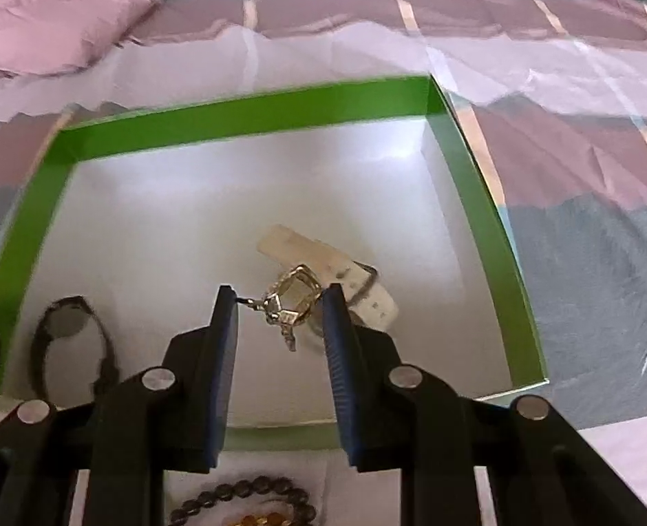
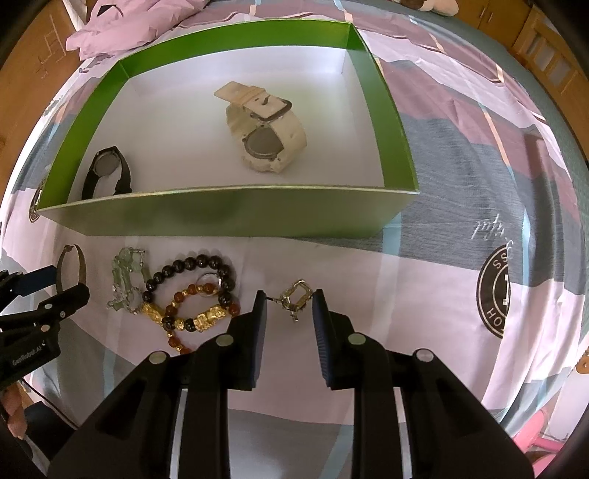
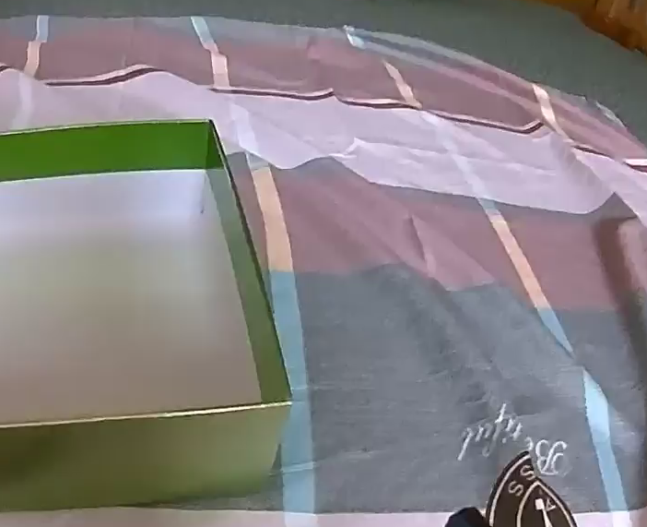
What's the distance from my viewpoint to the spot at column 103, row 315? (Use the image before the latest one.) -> That's 0.145 meters.
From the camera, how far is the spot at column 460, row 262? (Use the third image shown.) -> About 0.388 meters.
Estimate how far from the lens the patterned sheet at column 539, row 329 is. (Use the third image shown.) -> Close to 0.358 meters.
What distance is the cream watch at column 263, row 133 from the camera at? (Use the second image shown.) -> Roughly 0.167 meters from the viewpoint.
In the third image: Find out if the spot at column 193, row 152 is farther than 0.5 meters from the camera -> no
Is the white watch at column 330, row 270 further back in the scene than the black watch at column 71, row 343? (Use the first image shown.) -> no
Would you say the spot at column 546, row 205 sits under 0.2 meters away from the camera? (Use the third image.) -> no
